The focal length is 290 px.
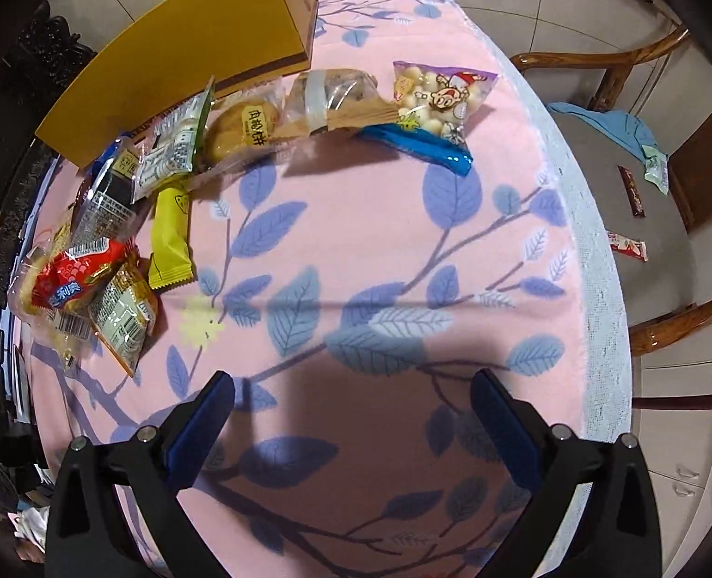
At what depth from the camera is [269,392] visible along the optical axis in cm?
12.7

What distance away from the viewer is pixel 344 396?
121 mm

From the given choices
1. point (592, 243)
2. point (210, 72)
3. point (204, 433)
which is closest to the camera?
point (204, 433)

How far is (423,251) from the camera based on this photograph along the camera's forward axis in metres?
0.129

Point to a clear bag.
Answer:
(329, 96)

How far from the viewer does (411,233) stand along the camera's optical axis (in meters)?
0.134

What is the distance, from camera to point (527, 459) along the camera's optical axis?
6.0cm

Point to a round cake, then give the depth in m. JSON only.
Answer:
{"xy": [242, 129], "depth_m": 0.148}

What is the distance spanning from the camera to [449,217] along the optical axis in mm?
132

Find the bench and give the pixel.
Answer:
(650, 213)

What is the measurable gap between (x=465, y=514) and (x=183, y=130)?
0.261 metres

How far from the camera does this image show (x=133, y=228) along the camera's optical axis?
0.168m

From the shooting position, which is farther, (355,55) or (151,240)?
(355,55)

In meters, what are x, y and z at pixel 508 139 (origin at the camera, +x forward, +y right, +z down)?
(0.138, 0.093, -0.091)

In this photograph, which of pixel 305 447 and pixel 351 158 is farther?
pixel 351 158

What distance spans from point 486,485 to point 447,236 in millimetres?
121

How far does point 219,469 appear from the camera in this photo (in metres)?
0.120

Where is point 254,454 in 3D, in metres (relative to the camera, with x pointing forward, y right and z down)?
(0.120, -0.051, 0.084)

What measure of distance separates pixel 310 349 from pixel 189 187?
127 mm

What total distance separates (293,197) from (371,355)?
0.095 m

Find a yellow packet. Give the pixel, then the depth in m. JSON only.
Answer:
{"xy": [170, 240], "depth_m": 0.140}
